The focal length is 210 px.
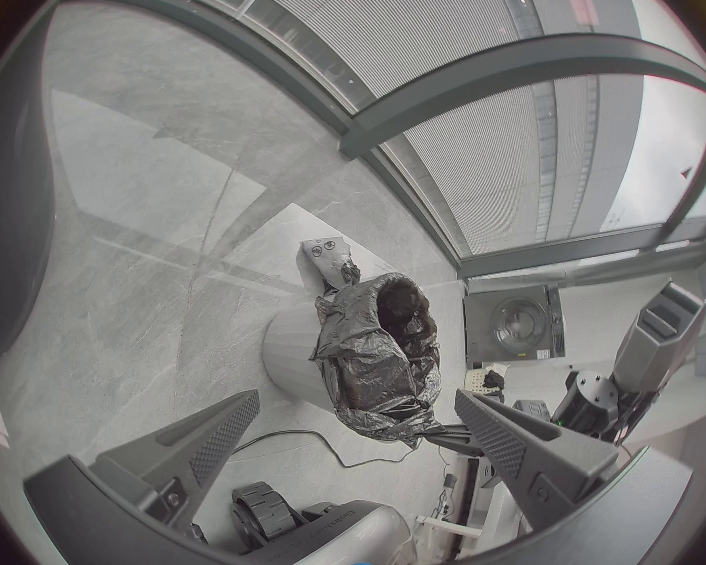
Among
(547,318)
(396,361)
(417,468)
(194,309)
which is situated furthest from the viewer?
(547,318)

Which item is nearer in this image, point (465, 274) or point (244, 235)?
point (244, 235)

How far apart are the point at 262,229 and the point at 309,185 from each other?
0.203 m

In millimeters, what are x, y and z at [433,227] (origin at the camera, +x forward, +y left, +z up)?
(1190, -482, 332)

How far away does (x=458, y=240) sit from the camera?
56.23 inches

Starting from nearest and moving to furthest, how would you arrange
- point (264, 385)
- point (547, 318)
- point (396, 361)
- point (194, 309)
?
point (396, 361)
point (194, 309)
point (264, 385)
point (547, 318)

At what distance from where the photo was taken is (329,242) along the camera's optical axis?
0.459 metres

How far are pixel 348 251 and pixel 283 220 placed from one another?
162 mm

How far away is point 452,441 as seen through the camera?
18.8 centimetres

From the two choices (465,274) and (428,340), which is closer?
(428,340)

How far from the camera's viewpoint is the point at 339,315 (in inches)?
8.73

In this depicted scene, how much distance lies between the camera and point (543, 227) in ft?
3.525

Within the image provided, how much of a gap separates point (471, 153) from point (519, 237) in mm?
896

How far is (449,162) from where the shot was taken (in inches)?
31.24

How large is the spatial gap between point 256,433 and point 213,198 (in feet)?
1.420

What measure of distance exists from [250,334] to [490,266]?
5.724ft

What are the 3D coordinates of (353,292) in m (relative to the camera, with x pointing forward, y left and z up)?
(0.241, 0.000, -0.011)

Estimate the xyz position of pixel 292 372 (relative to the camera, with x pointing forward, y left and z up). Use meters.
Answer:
(0.288, 0.090, -0.133)

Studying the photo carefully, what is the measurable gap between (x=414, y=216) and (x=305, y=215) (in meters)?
0.765

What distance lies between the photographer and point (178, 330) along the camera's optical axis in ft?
0.834

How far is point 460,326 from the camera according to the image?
1519 millimetres

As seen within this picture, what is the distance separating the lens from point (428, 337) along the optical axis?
0.339 metres

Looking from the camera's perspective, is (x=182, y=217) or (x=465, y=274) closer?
(x=182, y=217)
